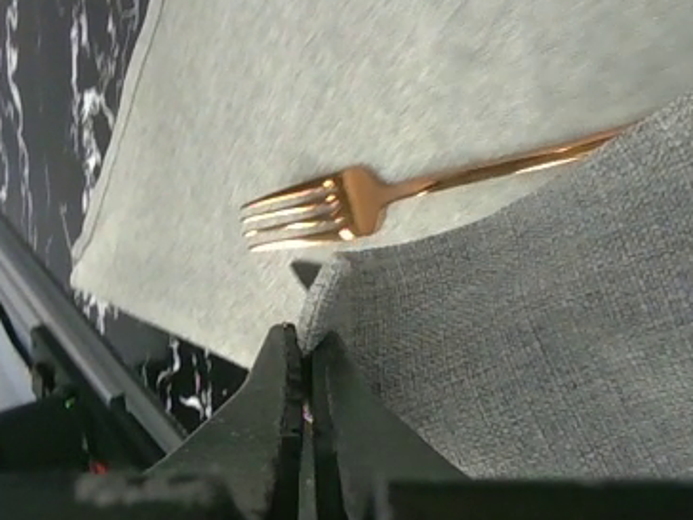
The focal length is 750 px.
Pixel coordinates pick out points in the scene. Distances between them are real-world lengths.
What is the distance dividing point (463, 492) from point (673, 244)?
0.11 metres

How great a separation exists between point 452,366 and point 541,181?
0.07 m

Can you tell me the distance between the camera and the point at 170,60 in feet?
1.10

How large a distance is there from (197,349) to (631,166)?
28.3cm

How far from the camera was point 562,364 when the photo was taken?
139 mm

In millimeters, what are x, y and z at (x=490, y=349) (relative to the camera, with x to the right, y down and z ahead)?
(28, 17, 145)

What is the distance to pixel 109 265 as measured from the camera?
427 millimetres

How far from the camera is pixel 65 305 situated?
21.13 inches

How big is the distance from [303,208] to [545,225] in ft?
0.45

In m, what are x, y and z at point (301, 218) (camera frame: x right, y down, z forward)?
(-0.016, -0.015, 0.269)

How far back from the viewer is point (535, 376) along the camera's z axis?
5.58 inches

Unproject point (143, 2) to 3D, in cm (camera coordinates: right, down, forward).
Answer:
(-9.7, -12.2, 34.8)

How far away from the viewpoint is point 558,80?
186 millimetres

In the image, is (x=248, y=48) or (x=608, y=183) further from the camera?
(x=248, y=48)

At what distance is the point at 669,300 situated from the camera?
0.13 m

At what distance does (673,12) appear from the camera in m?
0.16

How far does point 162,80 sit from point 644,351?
27.2 centimetres

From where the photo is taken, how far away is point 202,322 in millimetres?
346

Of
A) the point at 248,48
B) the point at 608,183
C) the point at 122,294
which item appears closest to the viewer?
the point at 608,183

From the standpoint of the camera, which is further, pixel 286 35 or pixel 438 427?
pixel 286 35

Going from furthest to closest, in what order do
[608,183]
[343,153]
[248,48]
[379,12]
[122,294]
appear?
1. [122,294]
2. [248,48]
3. [343,153]
4. [379,12]
5. [608,183]

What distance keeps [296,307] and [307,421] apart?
0.19 metres

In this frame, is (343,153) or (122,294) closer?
(343,153)
